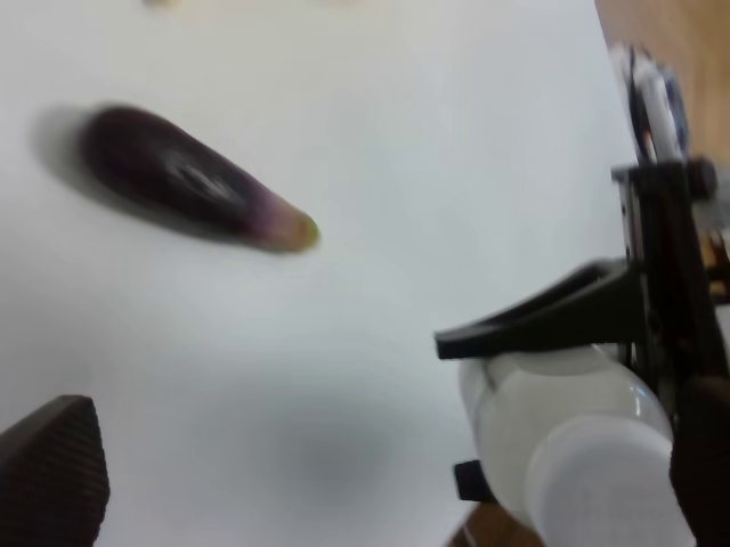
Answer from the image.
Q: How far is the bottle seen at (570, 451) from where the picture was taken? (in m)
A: 0.181 metres
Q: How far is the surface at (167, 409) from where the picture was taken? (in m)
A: 0.383 metres
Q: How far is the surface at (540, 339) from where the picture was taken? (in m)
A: 0.246 metres
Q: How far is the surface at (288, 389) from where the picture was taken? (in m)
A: 0.445 metres
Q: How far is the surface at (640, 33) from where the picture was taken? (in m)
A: 2.152 metres
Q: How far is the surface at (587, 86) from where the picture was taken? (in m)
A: 0.771 metres
